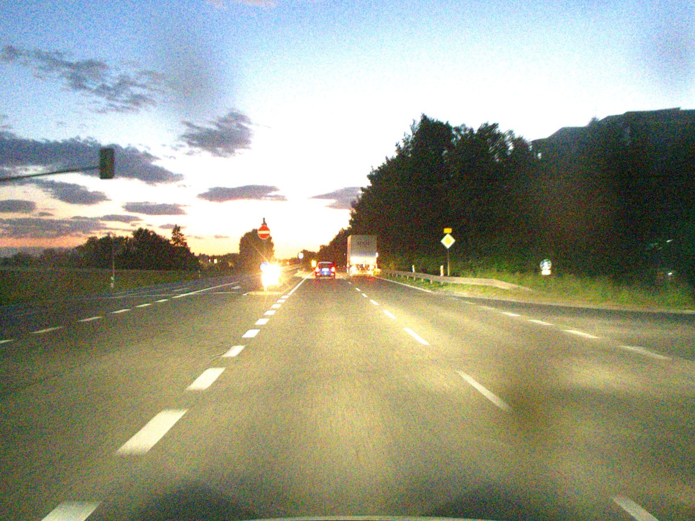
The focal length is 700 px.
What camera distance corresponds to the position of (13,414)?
7517 mm

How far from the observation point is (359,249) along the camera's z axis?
2654 inches

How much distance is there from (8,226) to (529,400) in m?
28.4

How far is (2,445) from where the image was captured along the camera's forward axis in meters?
6.18

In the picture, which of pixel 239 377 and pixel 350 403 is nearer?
pixel 350 403

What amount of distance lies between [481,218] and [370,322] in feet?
73.3

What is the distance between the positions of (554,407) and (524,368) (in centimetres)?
307

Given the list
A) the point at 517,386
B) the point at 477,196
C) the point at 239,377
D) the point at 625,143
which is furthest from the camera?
the point at 625,143

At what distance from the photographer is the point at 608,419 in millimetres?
7362

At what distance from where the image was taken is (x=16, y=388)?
30.0 ft

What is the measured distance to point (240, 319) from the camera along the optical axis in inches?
807

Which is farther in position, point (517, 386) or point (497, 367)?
point (497, 367)

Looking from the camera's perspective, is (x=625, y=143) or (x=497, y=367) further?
(x=625, y=143)

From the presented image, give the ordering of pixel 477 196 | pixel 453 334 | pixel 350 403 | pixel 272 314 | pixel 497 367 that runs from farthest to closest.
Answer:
pixel 477 196 → pixel 272 314 → pixel 453 334 → pixel 497 367 → pixel 350 403

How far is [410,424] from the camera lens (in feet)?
23.2

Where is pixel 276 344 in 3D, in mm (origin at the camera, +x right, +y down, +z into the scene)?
(-1432, 1606, 14107)

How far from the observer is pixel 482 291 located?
3188 centimetres

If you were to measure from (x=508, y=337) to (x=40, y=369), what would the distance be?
371 inches

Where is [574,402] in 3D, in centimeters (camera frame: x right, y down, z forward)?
(267, 159, 827)

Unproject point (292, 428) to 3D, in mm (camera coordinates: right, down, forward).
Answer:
(-537, 1583, 6932)

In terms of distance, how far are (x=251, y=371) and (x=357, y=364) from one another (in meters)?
1.79

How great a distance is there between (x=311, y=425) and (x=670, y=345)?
985cm

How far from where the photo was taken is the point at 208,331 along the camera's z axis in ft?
54.8
